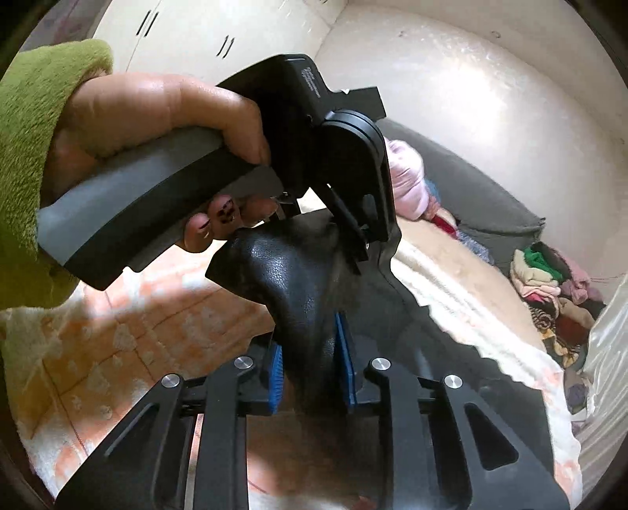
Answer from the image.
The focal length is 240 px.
Which is at less depth: the spot at pixel column 434, row 313 or the spot at pixel column 144, row 371?
The spot at pixel column 144, row 371.

Taking the spot at pixel column 207, row 230 as the reference, how far behind it is the spot at pixel column 122, row 280 in depth in centimeters? Roughly is fine.
8 cm.

ok so the spot at pixel column 426, row 142 and the spot at pixel column 198, row 208, which one is further away from the camera in this shot
The spot at pixel column 426, row 142.

What depth would a depth sensor at the camera report for the spot at pixel column 431, row 128 in centimeters? Roughly is fine.
183 cm.

I'm wondering how far the spot at pixel column 144, row 371 is from the spot at pixel column 198, row 208. Report lengths in centimeters. Roughly is fine.
14 cm.

